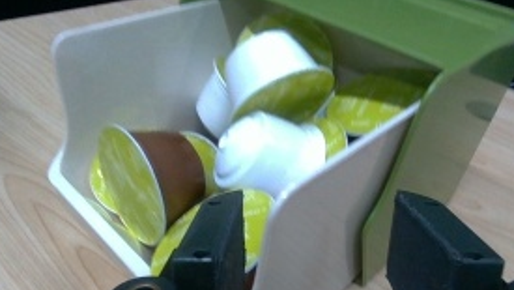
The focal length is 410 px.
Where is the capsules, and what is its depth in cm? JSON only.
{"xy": [271, 152], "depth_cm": 16.7}
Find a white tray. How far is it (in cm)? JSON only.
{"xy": [322, 216], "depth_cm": 14.0}
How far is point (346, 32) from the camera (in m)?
0.169
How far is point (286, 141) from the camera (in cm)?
17.0
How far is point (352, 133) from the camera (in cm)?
18.5
